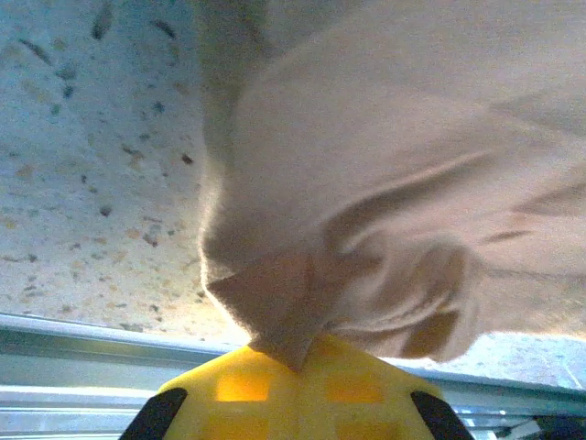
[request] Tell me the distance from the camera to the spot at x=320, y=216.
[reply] 3.0 in
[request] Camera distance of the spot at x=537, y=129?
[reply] 2.7 in
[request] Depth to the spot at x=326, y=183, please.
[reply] 2.7 in
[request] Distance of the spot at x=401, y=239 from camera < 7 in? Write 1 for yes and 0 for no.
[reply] 1
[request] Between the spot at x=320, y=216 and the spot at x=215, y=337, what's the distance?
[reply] 2.2 in
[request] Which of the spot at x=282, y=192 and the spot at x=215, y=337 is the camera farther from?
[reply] the spot at x=215, y=337
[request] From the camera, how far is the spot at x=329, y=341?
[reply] 3.2 in
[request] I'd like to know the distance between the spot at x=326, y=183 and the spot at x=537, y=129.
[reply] 1.7 in
